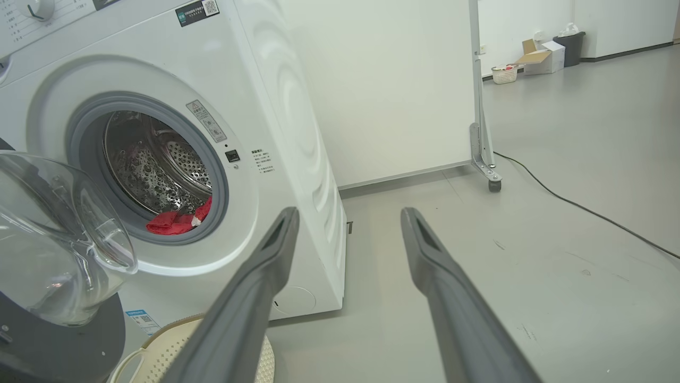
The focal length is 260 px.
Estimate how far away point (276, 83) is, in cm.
50.4
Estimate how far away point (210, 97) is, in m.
0.42
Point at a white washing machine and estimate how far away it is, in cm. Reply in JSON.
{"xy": [140, 78], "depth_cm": 41.6}
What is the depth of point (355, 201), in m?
1.17
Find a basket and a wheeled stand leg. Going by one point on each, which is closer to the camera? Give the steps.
Basket: pixel (503, 75), depth ≈ 239.2 cm
Wheeled stand leg: pixel (494, 177), depth ≈ 90.9 cm
Compare the depths: 90.9 < 239.2
Closer: wheeled stand leg
